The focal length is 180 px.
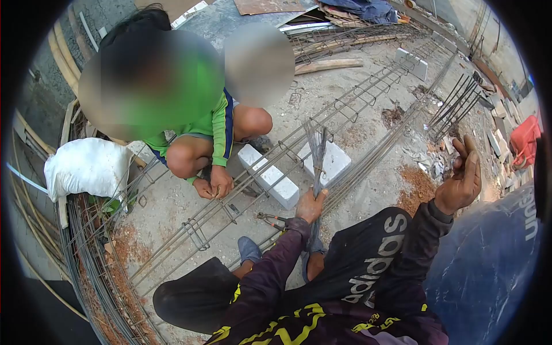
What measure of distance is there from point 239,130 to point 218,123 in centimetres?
9.0

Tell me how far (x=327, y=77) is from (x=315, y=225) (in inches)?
46.92

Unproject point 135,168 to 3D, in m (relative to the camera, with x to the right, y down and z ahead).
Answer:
(-1.186, -0.069, 1.110)

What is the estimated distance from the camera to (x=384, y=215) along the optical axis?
33.8cm

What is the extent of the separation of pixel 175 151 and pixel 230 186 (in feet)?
0.86

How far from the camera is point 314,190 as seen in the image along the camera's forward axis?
52.0 centimetres

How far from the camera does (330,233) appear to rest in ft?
2.46

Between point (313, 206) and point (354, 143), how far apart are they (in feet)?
2.03

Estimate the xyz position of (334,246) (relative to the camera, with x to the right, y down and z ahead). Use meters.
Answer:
(0.185, 0.230, 0.537)

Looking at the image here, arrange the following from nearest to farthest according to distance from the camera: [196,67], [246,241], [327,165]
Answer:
[196,67]
[246,241]
[327,165]

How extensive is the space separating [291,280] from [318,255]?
166 mm

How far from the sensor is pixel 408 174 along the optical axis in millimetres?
760

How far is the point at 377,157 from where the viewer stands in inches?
33.38

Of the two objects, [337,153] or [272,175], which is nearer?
[272,175]

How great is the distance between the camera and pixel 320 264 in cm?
58.6

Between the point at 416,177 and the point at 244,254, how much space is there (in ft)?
3.16

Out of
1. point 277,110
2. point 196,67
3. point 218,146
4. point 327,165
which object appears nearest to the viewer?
point 196,67

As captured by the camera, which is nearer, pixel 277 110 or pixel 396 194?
pixel 396 194

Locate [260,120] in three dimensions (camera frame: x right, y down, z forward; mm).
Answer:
(-65, -202, 610)

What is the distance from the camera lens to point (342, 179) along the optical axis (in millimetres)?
854

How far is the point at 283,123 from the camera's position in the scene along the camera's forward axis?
1064 millimetres

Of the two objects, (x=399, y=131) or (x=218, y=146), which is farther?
(x=399, y=131)

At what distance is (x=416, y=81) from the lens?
113.9cm
